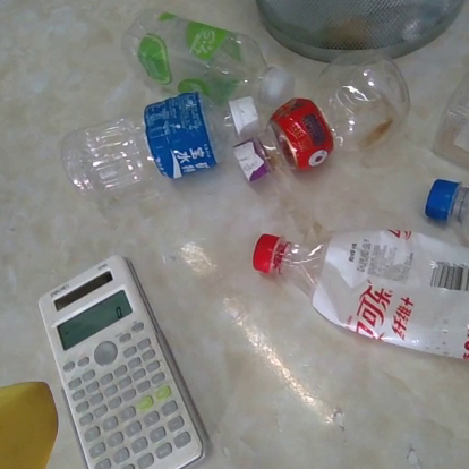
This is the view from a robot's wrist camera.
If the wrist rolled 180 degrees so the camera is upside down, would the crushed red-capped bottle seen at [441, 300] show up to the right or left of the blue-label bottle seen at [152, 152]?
left
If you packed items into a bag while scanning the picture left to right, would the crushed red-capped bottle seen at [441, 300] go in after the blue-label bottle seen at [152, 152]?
yes
